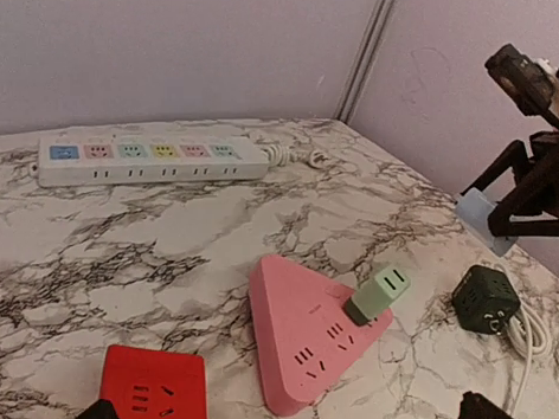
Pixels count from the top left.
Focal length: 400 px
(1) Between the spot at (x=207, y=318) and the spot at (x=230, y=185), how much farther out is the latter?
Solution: 0.199 metres
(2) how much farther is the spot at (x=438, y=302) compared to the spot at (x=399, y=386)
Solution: 0.123 metres
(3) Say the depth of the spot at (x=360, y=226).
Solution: 0.533 metres
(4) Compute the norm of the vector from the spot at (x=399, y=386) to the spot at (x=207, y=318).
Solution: 0.178 metres
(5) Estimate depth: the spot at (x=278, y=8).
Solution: 0.665 metres
